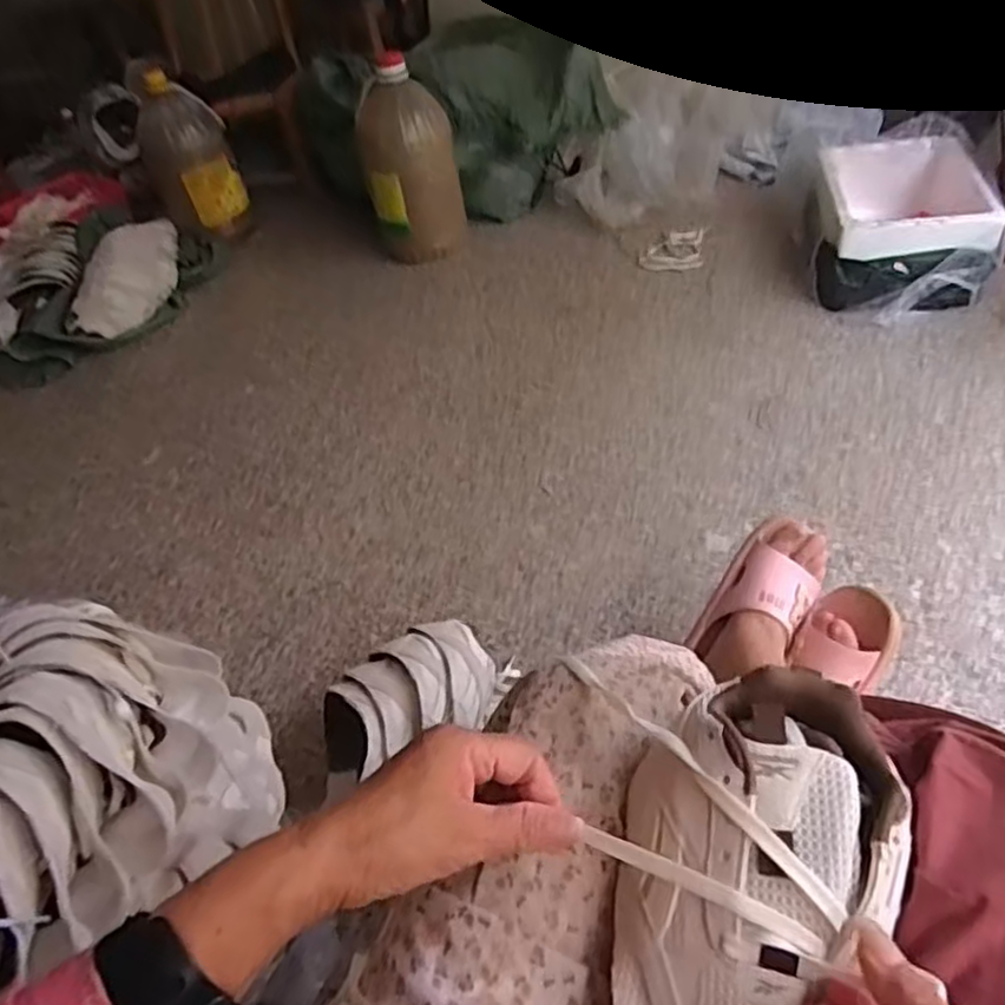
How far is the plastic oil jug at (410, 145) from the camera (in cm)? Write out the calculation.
Edge pixels: (384, 52), (433, 261)
True size: about 44.3 cm
Size in the image = sqrt((433 - 384)^2 + (261 - 52)^2) = 215 px
Focal length: about 770 px
Distance from the camera = focal length * true size / size in the image = 770 * 44.3 / 215 = 158.7 cm
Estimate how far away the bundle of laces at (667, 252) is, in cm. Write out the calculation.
Edge pixels: (637, 256), (702, 249)
True size: about 13.3 cm
Size in the image = sqrt((702 - 637)^2 + (256 - 249)^2) = 65 px
Distance from the camera = focal length * true size / size in the image = 770 * 13.3 / 65 = 157.6 cm
